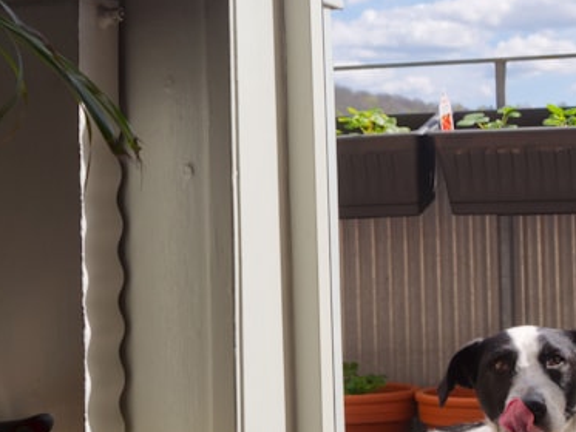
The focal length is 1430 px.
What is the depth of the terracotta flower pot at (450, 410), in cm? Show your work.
Edge pixels: (416, 409), (480, 405)
True span ~ 12.2 cm
Apparent span = sqrt((480 - 416)**2 + (409 - 405)**2) = 64 px
Depth = focal length * true span / apparent span = 1430 * 12.2 / 64 = 272.6 cm
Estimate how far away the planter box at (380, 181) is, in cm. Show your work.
Edge pixels: (337, 176), (435, 176)
True span ~ 18.9 cm
Apparent span = 435 - 337 = 98 px
Depth = focal length * true span / apparent span = 1430 * 18.9 / 98 = 275.8 cm
